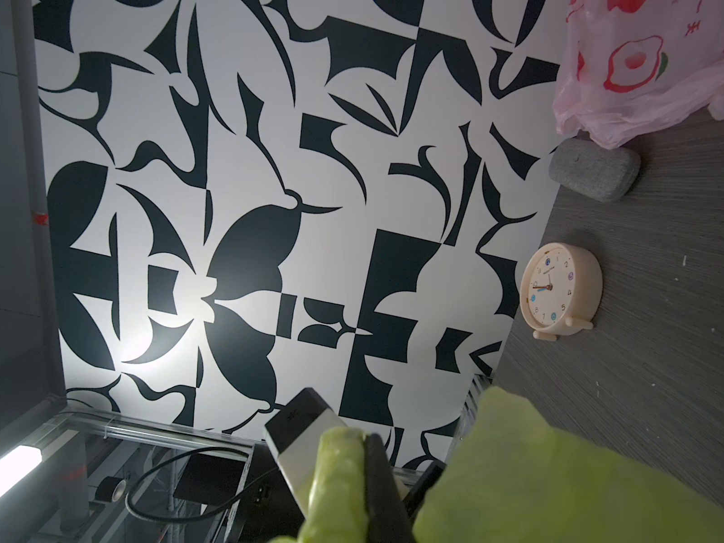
Input: What's the camera depth reading for the spot at pixel (108, 86)? (in inches) Reply in plain English.
Output: Estimated at 21.4 inches.
Input: Tell me the distance from the viewpoint to the spot at pixel (477, 267). (in inches) Reply in plain English.
Output: About 24.3 inches.
Input: Tell me how far it is between the spot at pixel (108, 86) and the spot at pixel (477, 267). (in inches) Reply in plain English.
Output: Around 29.0 inches.
Input: Find the real distance, not the image one, between the spot at pixel (607, 267) and the spot at pixel (647, 330). (in inches) Reply in plain English.
Output: approx 3.6 inches
Input: What depth would a depth sensor at the camera report for the spot at pixel (647, 330)? (in inches) Reply in plain English.
Output: It's roughly 12.2 inches from the lens.
Input: i need the depth for the spot at pixel (607, 267)
(in inches) Reply in plain English.
Output: Approximately 14.8 inches.
Input: From where this photo was taken, how far away is the spot at pixel (537, 149)? (in inches) Reply in plain English.
Output: 21.9 inches or so.
Input: How far is the spot at pixel (294, 211) from where the picture was taken? (in inches) Reply in plain English.
Output: It's roughly 23.4 inches from the lens.
